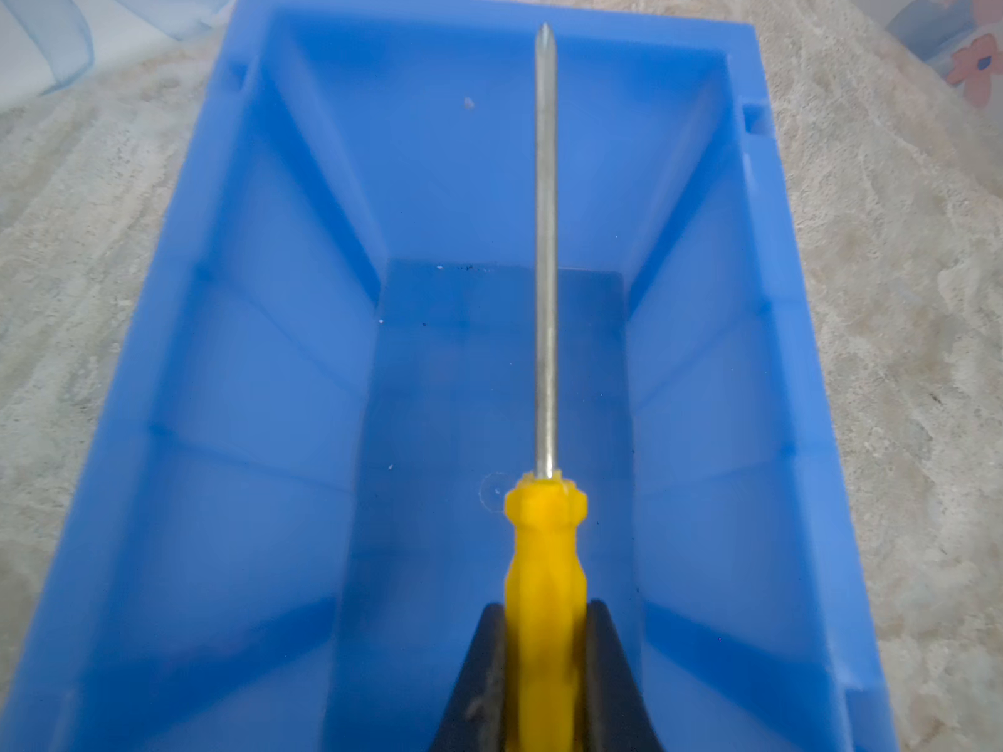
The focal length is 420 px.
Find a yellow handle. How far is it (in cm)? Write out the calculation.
Location: (544, 505)
Opposite edges: (505, 611), (585, 611)
Span in pixels = 585 - 505 = 80 px
True span ≈ 1.6 cm
Distance from the camera = focal length · true span / span in pixels = 420 · 1.6 / 80 = 8.4 cm
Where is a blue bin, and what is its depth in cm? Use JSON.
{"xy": [284, 552], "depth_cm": 13.2}
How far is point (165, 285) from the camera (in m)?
0.093
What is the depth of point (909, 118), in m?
0.284
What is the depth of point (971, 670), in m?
0.186
